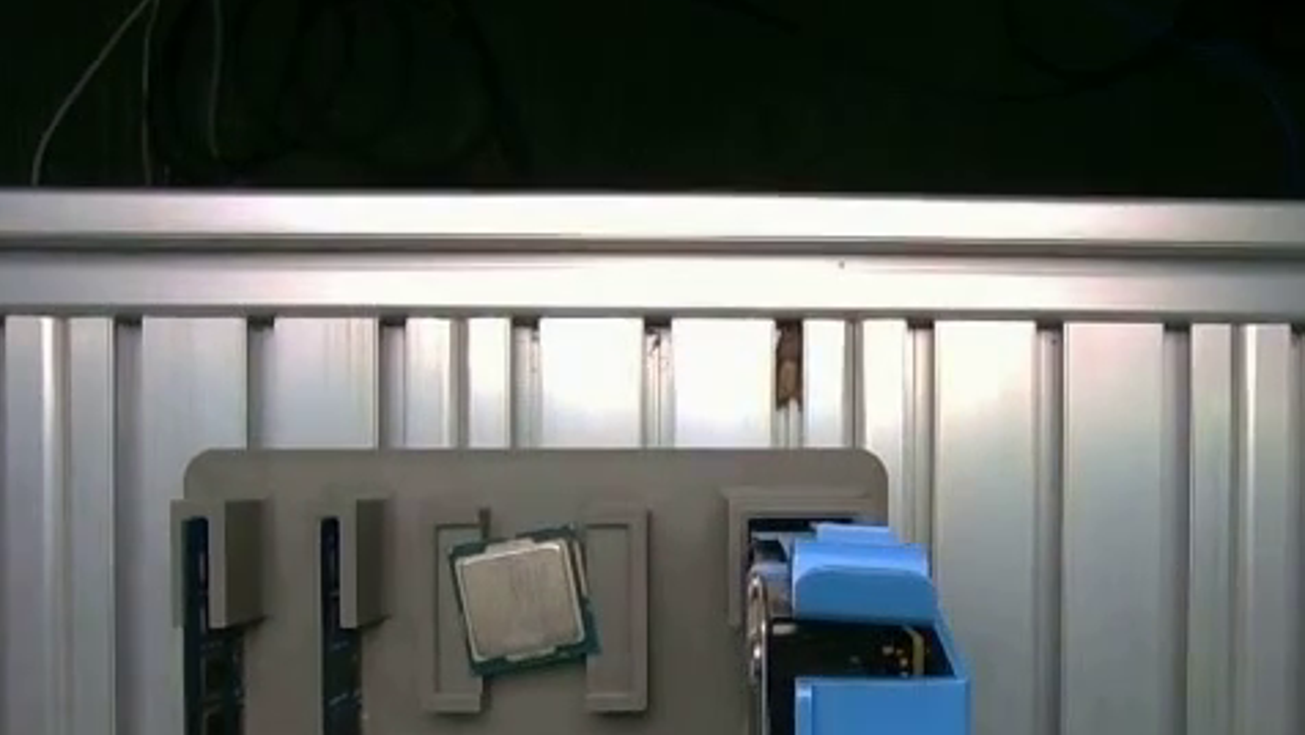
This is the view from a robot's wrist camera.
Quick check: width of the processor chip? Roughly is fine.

35mm

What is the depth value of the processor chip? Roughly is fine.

307mm

